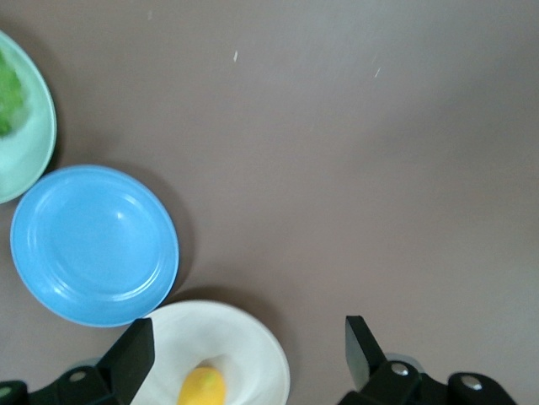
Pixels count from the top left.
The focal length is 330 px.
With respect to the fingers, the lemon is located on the left.
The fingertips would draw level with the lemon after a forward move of 201 millimeters.
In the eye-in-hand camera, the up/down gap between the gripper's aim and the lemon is 186 millimeters down.
